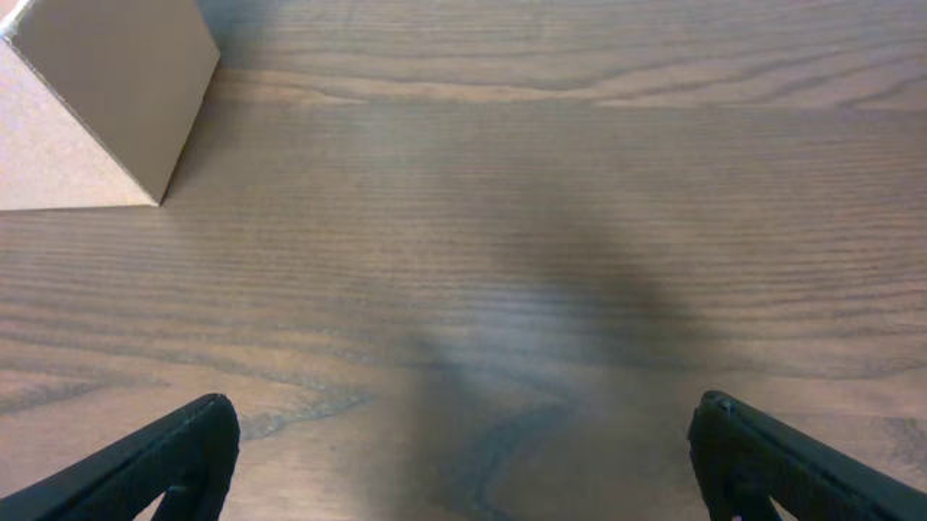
The box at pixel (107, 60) sits 23.6 cm from the gripper's fingertips.
